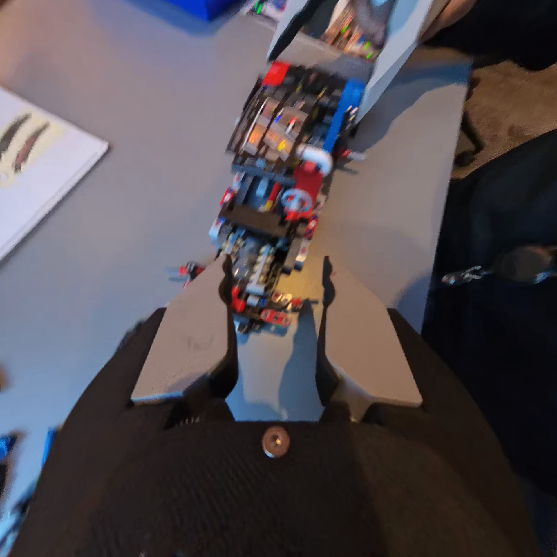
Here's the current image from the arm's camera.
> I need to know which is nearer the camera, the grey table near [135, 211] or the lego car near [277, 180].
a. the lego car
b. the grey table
a
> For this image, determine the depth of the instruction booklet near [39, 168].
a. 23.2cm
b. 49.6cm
a
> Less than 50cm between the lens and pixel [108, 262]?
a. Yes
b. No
a
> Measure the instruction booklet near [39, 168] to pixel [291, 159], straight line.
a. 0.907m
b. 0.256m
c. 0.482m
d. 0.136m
b
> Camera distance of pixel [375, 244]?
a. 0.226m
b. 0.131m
a
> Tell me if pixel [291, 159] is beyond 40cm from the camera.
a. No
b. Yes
a
